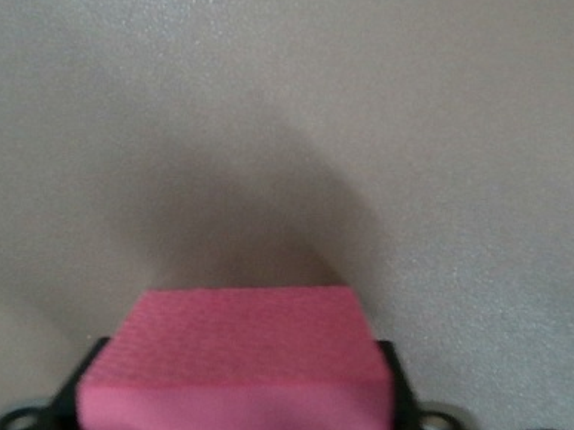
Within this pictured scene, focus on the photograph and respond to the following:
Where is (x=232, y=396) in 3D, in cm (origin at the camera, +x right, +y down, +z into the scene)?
(-1.1, 3.5, 11.4)

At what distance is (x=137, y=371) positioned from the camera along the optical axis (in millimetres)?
121

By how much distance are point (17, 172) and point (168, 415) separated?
8.7 cm

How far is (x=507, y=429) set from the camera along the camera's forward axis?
0.586 ft

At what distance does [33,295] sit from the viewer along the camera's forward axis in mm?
168

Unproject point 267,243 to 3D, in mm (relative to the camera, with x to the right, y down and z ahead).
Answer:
(-6, 8, 166)

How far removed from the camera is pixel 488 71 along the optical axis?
0.16 meters

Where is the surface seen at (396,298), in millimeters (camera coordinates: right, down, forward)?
(32, 24, 170)

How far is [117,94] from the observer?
0.515ft

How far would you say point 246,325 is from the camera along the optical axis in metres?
0.14

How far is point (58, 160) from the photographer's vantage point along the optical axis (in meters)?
0.16

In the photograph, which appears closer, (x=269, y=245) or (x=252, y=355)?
(x=252, y=355)

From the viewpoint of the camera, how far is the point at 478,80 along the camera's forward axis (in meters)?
0.16

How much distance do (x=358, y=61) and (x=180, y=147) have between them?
55 millimetres

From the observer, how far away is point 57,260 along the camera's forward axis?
16.6 cm

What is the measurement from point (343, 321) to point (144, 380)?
5.1cm

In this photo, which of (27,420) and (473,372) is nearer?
(27,420)

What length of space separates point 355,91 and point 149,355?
87mm

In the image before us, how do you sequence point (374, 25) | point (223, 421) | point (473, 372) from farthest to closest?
point (473, 372)
point (374, 25)
point (223, 421)

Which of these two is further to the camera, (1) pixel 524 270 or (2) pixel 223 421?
(1) pixel 524 270

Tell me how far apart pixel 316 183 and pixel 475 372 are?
7.4 centimetres

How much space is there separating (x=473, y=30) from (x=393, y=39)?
0.02 metres

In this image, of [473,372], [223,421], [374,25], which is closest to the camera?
[223,421]
